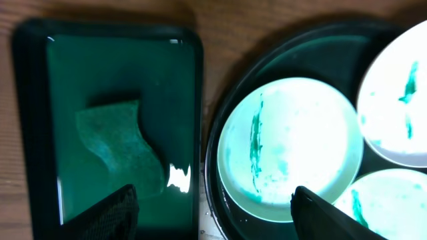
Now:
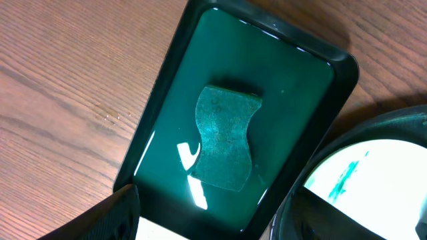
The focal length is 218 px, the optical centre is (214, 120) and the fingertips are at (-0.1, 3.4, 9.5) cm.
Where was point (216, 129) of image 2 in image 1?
[106, 146]
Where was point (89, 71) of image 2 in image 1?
out of view
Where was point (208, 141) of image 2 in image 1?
[109, 161]
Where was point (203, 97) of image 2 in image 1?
[80, 122]
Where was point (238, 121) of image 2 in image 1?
[124, 130]
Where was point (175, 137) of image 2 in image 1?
[82, 170]
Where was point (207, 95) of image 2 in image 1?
[82, 120]
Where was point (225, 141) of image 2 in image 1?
[120, 154]
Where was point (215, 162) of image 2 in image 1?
[121, 177]
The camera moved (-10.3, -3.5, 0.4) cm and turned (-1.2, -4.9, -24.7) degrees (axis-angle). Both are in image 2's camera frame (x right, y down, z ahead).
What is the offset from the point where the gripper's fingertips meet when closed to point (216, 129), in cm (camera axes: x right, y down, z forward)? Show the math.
Same point in image 1: (106, 146)
Lens distortion: small
With the camera's turn undone = (106, 146) rotated by (1.2, 4.9, 24.7) degrees = (128, 99)
Shift in x = 128 - 216 = -88 px
Pixels from centre = 128 - 214 = -86 px
Depth = (focal length * move right - pixels from centre * move ahead) / shift = (218 * (-10.3) - (-86) * 0.4) / (-88) = (-2245.4 - (-34.4)) / (-88) = -2211 / (-88) = 25.1 cm
Right of the camera = (x - centre x) * depth / focal length = (216 - 214) * 25.1 / 218 = 0.2 cm
Down from the camera = (y - centre y) * depth / focal length = (129 - 120) * 25.1 / 218 = 1.0 cm
Offset = (right, down, depth) - fingertips = (0.2, 1.0, 25.1) - (-0.1, 3.4, 9.5) = (0.3, -2.4, 15.6) cm
Between the fingers? no
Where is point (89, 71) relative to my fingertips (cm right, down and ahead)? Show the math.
Same point in image 1: out of view, so can't triangulate
Depth ~ 28.0 cm
Right of the camera ~ -16.3 cm
Down from the camera ~ -6.4 cm
Offset = (right, down, depth) - fingertips = (-16.3, -6.4, 28.0) - (-0.1, 3.4, 9.5) = (-16.2, -9.8, 18.5) cm
Between the fingers? no
